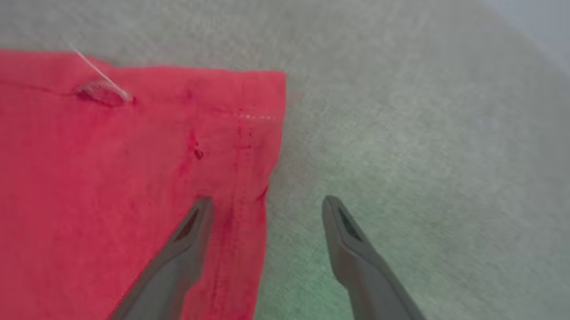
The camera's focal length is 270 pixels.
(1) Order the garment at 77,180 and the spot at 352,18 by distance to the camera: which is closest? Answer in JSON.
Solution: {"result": "garment at 77,180"}
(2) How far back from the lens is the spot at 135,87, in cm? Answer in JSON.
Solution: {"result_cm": 11.5}
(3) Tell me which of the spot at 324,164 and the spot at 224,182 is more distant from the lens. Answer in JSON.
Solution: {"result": "spot at 324,164"}
